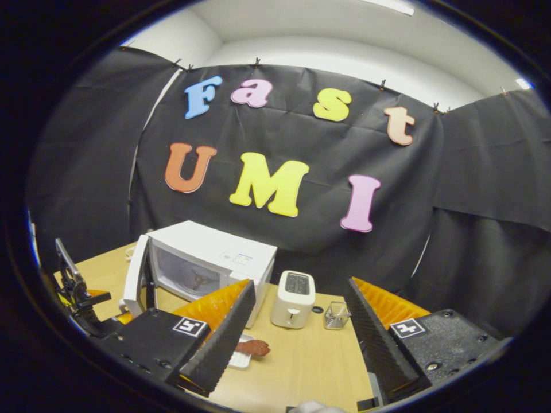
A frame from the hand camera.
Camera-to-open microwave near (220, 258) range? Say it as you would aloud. Fifty-one centimetres
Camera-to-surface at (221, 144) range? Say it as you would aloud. Ninety centimetres
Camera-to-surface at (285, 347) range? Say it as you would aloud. Forty centimetres
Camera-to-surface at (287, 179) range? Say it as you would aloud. Ninety-two centimetres
